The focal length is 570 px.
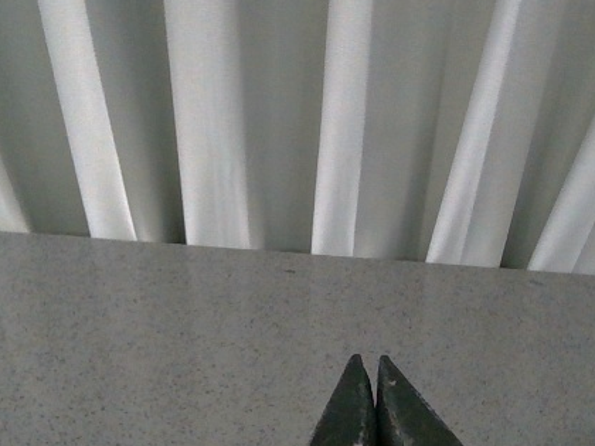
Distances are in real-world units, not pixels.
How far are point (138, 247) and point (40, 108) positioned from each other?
18.7 centimetres

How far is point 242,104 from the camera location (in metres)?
0.575

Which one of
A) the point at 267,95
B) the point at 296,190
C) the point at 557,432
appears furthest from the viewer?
the point at 296,190

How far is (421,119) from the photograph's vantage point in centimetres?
58.9

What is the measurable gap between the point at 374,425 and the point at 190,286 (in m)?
0.542

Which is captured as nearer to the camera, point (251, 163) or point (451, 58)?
point (451, 58)

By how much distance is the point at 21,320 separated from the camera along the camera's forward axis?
552 millimetres

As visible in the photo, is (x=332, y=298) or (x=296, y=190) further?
(x=296, y=190)

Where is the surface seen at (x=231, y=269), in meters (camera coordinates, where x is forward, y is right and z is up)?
(0.637, -0.074, -0.053)

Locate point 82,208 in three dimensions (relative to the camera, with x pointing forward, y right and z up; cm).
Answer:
(69.6, -26.2, 1.7)

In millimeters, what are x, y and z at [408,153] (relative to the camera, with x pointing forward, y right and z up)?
(605, 118, 73)

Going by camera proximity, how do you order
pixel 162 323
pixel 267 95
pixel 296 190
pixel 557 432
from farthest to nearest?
pixel 296 190 > pixel 267 95 > pixel 162 323 > pixel 557 432

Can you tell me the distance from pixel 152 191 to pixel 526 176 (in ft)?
1.364

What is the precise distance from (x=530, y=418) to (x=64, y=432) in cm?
36.9

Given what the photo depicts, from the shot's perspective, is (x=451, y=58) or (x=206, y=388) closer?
(x=206, y=388)

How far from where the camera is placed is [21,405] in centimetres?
45.2

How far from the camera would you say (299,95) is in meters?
0.594

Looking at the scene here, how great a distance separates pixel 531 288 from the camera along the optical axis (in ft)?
2.007

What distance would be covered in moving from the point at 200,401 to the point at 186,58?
320 mm

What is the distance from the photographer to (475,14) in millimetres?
533

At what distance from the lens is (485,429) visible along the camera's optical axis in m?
0.434

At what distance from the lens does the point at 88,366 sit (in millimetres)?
494

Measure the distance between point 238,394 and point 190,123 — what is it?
28.3cm
